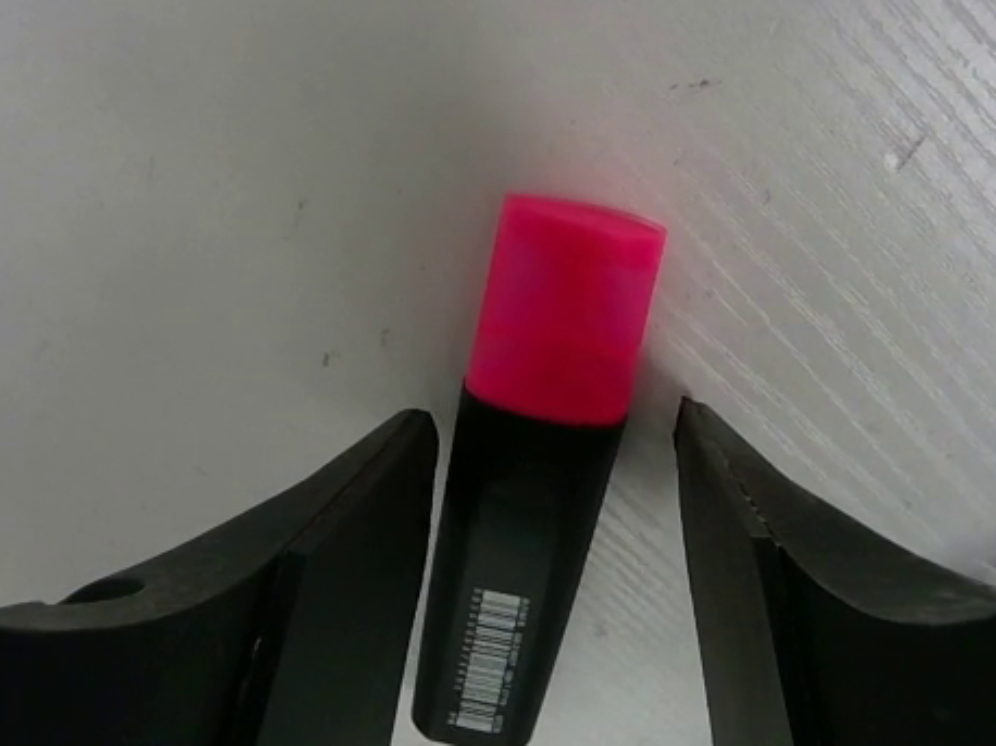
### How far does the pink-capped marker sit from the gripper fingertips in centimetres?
1.5

